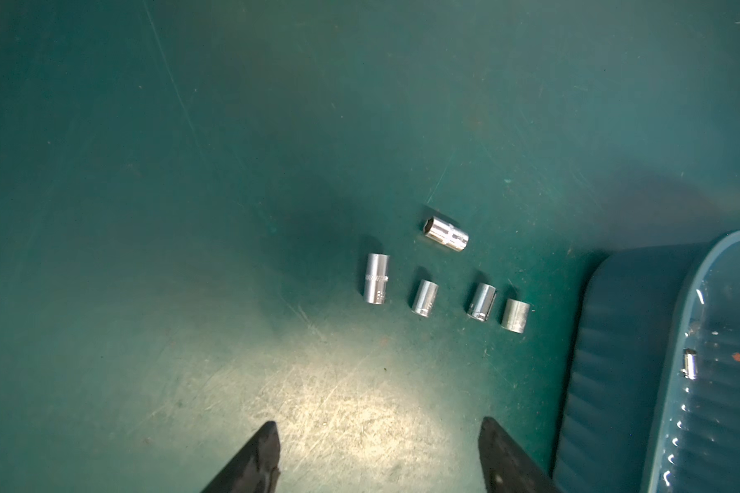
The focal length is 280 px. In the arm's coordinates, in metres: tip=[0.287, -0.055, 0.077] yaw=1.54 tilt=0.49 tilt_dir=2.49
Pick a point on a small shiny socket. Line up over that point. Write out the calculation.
Small shiny socket: at (426, 293)
Where the gripper would land: (347, 342)
Offset right in the picture ≈ 0.044 m
Offset up in the picture ≈ 0.025 m
Picture right, in the arm's axes = (cos(yaw), sin(yaw)) = (cos(1.54), sin(1.54)) = (0.031, 1.000)
Picture up, in the arm's axes = (-sin(yaw), cos(yaw)) = (-1.000, 0.031)
Move = offset right × picture right + offset up × picture up = 0.044 × (0.031, 1.000) + 0.025 × (-1.000, 0.031) = (-0.024, 0.045) m
New position = tip + move = (0.287, -0.055) + (-0.024, 0.045) = (0.263, -0.010) m
Distance to move = √((-0.024)² + 0.045²) = 0.051 m
Lined up before moving (within 0.02 m)? 0.051 ≥ 0.02, so no
